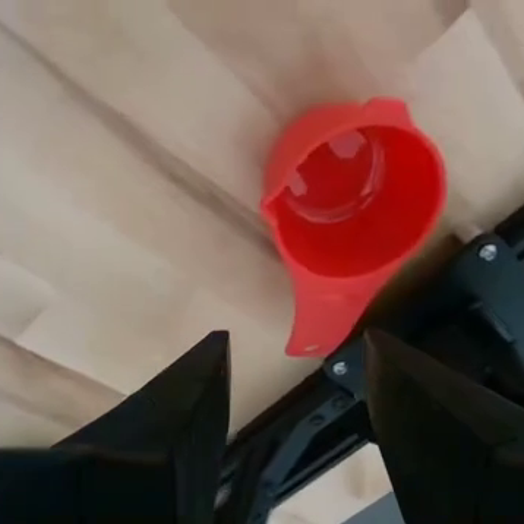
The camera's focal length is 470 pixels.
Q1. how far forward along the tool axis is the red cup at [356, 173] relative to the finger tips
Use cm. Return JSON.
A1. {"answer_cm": 13.4}

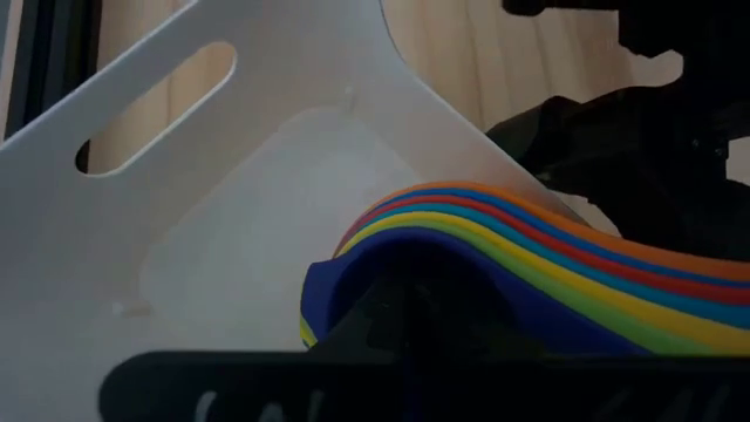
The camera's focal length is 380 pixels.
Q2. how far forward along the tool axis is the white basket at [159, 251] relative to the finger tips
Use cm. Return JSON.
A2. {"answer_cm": 5.1}

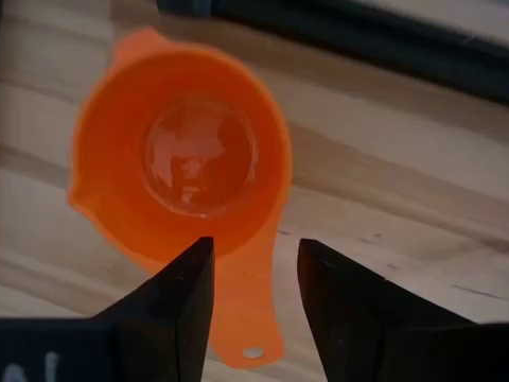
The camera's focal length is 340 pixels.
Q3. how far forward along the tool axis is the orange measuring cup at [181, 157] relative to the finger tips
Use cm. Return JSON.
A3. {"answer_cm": 7.7}

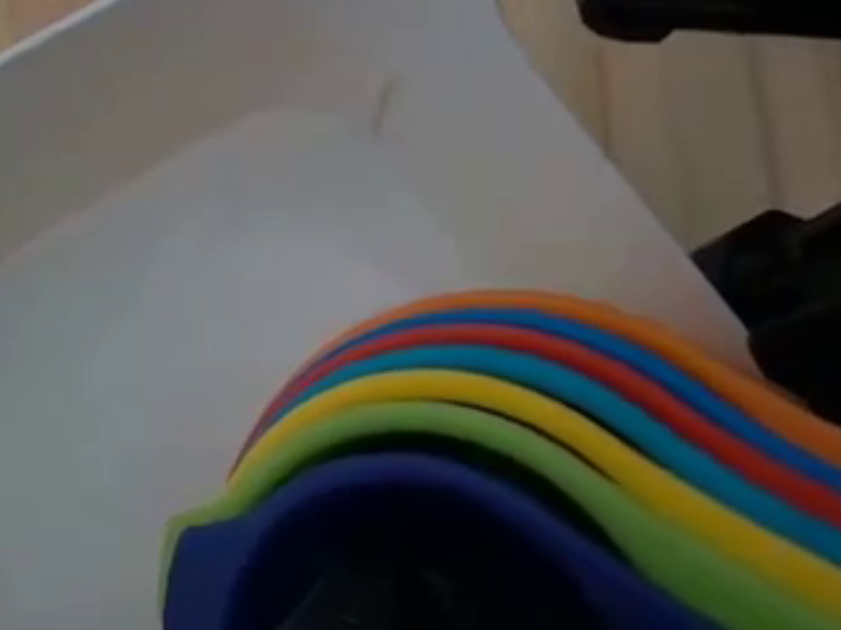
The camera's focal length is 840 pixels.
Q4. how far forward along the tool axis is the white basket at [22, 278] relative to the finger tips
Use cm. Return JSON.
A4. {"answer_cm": 7.5}

